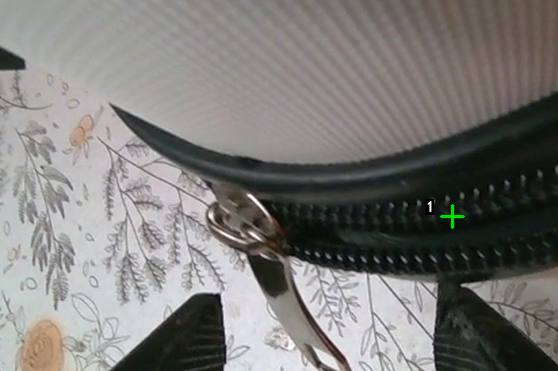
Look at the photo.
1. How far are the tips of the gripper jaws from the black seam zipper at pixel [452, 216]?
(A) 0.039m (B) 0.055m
A
